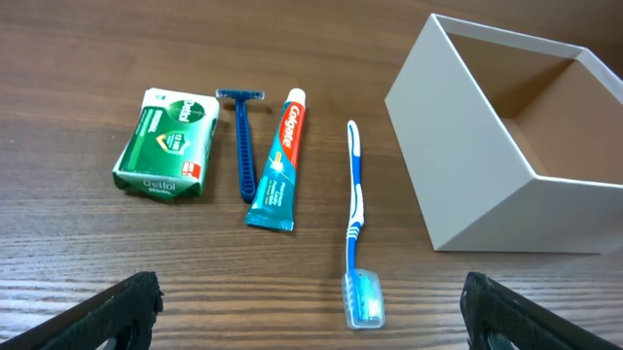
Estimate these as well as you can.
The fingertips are 4.6 inches off the table.
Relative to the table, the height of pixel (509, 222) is 1.7 inches.
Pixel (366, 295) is 0.6 inches above the table.
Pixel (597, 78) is 3.6 inches above the table.
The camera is 8.2 inches above the table.
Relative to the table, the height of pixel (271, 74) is 0.0 inches.
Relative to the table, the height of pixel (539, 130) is 0.8 inches.
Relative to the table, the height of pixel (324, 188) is 0.0 inches.
